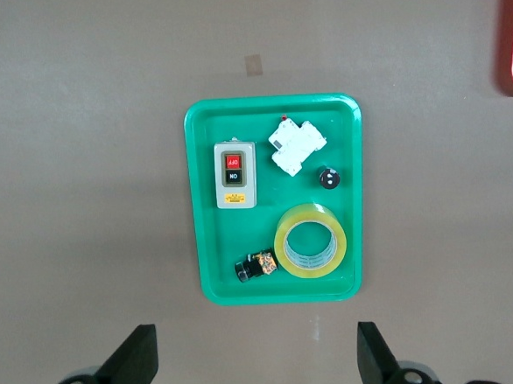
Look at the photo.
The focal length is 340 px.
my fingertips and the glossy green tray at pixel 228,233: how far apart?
16.1 inches
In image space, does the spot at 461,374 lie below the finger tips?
yes
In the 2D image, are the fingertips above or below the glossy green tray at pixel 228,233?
below
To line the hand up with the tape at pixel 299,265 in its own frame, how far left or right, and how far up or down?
right: 1.6 inches and down: 2.8 inches
